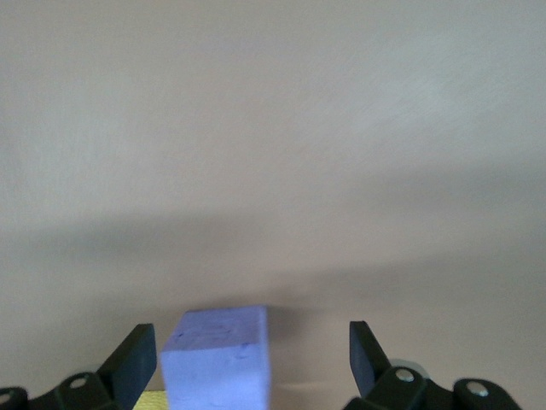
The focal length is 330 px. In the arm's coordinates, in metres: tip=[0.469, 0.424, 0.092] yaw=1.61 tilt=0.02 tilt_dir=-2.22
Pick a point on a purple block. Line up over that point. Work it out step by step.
Purple block: at (218, 357)
Spot straight below the gripper: (261, 271)
Error right in the picture: about -0.023 m
Error up in the picture: about -0.030 m
Picture right, in the arm's axes = (cos(yaw), sin(yaw)) = (cos(1.61), sin(1.61)) = (-0.039, 0.999)
Picture up, in the arm's axes = (-sin(yaw), cos(yaw)) = (-0.999, -0.039)
Move = error right * picture right + error up * picture up = -0.023 * (-0.039, 0.999) + (-0.030) * (-0.999, -0.039) = (0.031, -0.022) m
Goal = tip + move = (0.469, 0.424) + (0.031, -0.022) = (0.500, 0.402) m
Length of the move = sqrt(0.031^2 + (-0.022)^2) = 0.038 m
Lined up before the move (within 0.02 m)? 0.038 >= 0.02, so no
